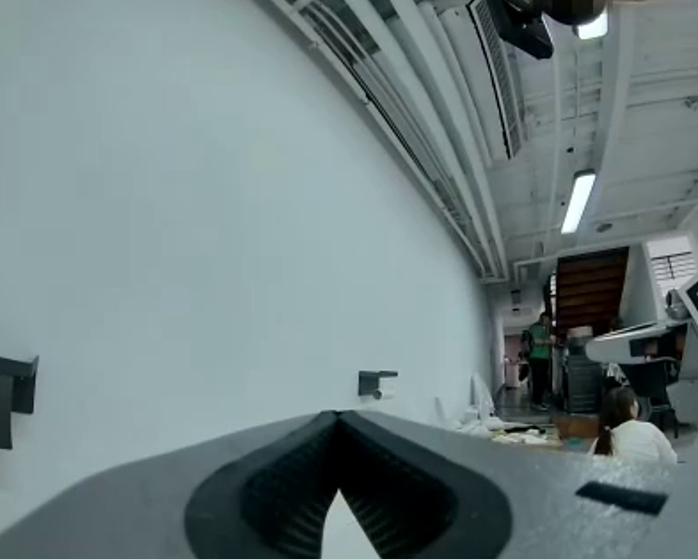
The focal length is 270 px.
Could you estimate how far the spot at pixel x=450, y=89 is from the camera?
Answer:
~128.6 cm
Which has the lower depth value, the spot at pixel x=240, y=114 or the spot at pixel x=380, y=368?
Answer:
the spot at pixel x=240, y=114
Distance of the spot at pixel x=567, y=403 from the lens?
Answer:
~333.1 cm
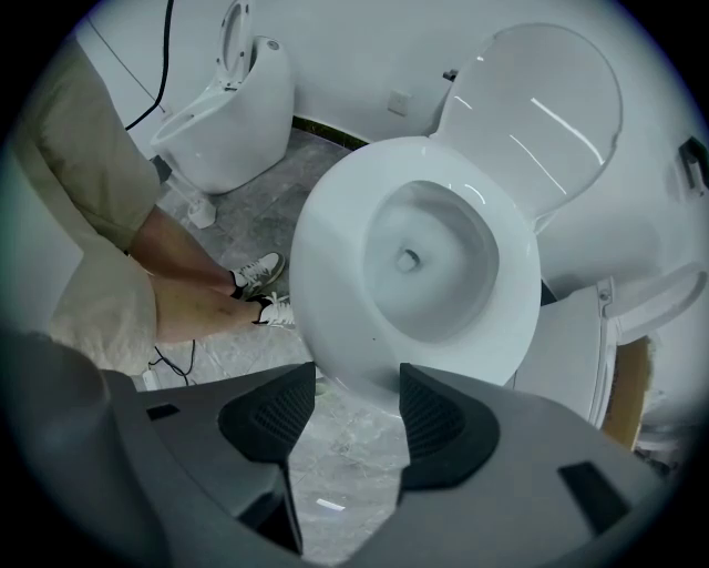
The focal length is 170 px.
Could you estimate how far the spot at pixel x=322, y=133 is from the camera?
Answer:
~82.6 cm
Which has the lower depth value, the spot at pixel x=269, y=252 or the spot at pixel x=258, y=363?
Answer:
the spot at pixel x=258, y=363
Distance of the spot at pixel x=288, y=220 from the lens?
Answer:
~67.3 cm
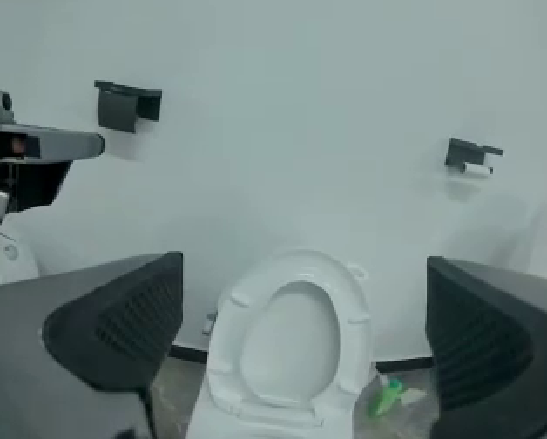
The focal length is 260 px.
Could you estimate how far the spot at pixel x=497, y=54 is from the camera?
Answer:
~62.0 cm
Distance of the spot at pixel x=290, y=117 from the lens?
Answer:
~74.0 cm
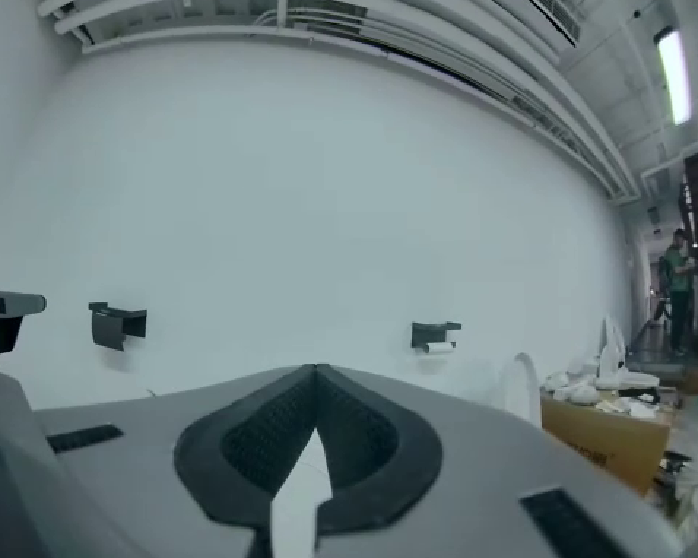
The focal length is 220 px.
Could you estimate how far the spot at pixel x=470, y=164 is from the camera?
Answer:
~107.8 cm
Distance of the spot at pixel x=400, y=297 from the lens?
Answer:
~86.2 cm
